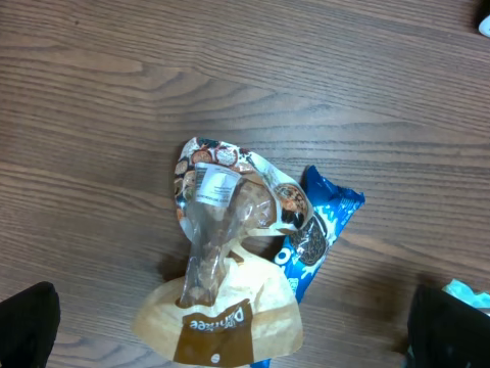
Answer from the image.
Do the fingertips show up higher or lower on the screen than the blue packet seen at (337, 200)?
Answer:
lower
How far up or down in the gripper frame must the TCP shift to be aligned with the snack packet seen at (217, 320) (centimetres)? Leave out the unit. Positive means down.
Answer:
+16.2
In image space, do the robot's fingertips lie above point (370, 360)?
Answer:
yes
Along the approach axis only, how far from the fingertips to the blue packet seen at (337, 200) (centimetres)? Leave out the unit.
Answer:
19.2
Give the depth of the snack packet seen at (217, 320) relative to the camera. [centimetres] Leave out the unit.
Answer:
29.1
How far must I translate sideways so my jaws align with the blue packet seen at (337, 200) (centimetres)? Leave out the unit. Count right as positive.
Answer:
+9.8
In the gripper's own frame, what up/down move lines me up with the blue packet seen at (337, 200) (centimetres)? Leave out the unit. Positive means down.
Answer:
+7.2
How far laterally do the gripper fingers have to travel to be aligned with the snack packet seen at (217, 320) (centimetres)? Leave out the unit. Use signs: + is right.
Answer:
-0.9
